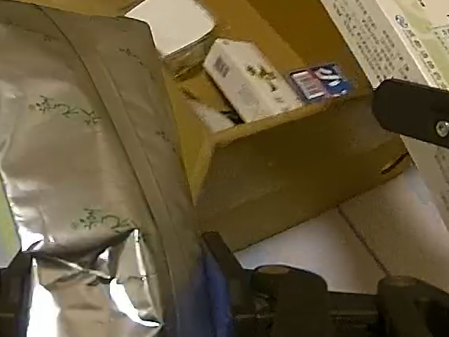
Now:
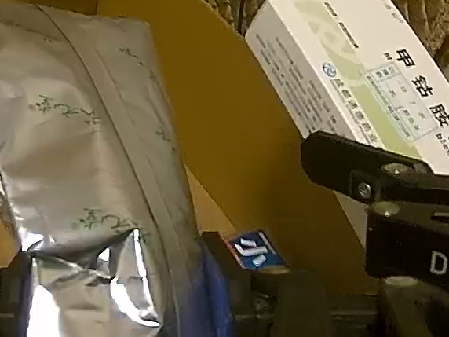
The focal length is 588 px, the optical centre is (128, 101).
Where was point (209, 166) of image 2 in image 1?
[291, 25]
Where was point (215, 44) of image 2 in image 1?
out of view
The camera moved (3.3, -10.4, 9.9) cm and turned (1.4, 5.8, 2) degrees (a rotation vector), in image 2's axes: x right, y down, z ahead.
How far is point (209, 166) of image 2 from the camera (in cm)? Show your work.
In image 1: (291, 25)
Lens distortion: too large to triangulate
Depth ~ 41.1 cm
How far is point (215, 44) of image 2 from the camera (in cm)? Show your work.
In image 1: out of view, so can't triangulate
Depth ~ 36.4 cm
